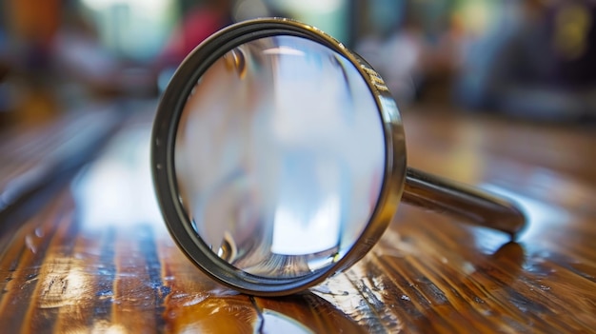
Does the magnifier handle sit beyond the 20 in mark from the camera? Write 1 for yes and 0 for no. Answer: 0
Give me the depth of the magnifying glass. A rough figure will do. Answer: 11 in
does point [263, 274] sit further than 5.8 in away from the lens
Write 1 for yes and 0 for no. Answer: 1
